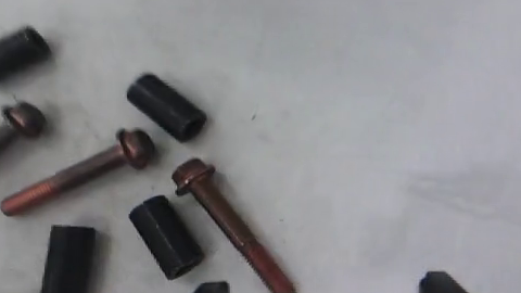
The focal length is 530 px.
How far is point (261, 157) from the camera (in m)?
0.243
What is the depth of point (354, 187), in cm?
23.7
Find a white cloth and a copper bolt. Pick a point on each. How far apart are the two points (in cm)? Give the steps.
White cloth: at (490, 115), depth: about 23.7 cm
Copper bolt: at (234, 229), depth: about 22.9 cm
Difference across the image: about 12.2 cm
Depth difference = 23.7 - 22.9 = 0.8 cm
Distance = sqrt(difference across the image^2 + depth difference^2) = sqrt(12.2^2 + 0.8^2) = 12.2 cm
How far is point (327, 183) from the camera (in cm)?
23.8
